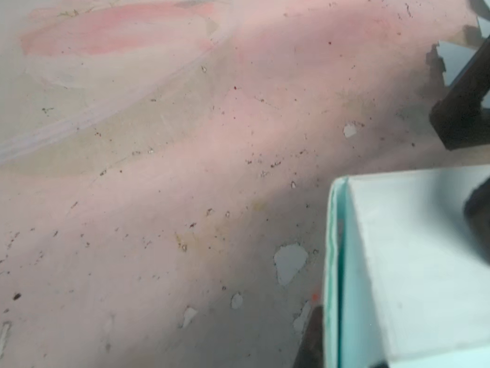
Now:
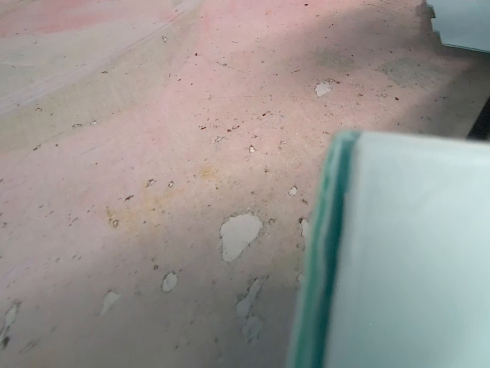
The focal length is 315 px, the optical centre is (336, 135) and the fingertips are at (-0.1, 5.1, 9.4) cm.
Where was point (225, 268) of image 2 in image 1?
[280, 290]
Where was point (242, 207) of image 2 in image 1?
[290, 238]
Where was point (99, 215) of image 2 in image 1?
[169, 240]
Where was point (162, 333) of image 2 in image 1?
[236, 343]
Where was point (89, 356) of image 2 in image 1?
[179, 361]
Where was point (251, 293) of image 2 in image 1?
[304, 313]
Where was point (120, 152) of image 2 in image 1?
[179, 181]
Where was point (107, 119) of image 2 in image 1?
[162, 148]
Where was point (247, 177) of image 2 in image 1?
[291, 210]
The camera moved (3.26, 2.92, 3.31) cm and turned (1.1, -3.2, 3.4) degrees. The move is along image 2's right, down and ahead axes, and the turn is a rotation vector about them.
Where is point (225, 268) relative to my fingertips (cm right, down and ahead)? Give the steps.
Same point in image 1: (280, 290)
Lens distortion: small
Corrected for the turn = (280, 290) rotated by (-1.1, 3.2, -3.4) degrees = (307, 299)
Shift in x = 307 - 225 = 82 px
Pixels from centre = 307 - 336 = -29 px
Depth = (focal length * move right - pixels from centre * move ahead) / shift = (315 * 3.26 - (-29) * 3.31) / 82 = (1026.9 - (-95.99)) / 82 = 1122.89 / 82 = 13.7 cm
Right of the camera ~ -4.9 cm
Down from the camera ~ 5.4 cm
From the fingertips = (right, down, depth) - fingertips = (-4.9, 5.4, 13.7) - (-0.1, 5.1, 9.4) = (-4.8, 0.3, 4.3) cm
Between the fingers? no
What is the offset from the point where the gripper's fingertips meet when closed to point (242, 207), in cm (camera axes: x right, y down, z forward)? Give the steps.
Same point in image 1: (290, 238)
Lens distortion: small
Corrected for the turn = (290, 238) rotated by (-1.1, 3.2, -3.4) degrees = (314, 246)
Shift in x = 314 - 242 = 72 px
Pixels from centre = 314 - 336 = -22 px
Depth = (focal length * move right - pixels from centre * move ahead) / shift = (315 * 3.26 - (-22) * 3.31) / 72 = (1026.9 - (-72.82)) / 72 = 1099.72 / 72 = 15.3 cm
Right of the camera ~ -4.6 cm
Down from the camera ~ 3.2 cm
From the fingertips = (right, down, depth) - fingertips = (-4.6, 3.2, 15.3) - (-0.1, 5.1, 9.4) = (-4.5, -1.9, 5.9) cm
Between the fingers? no
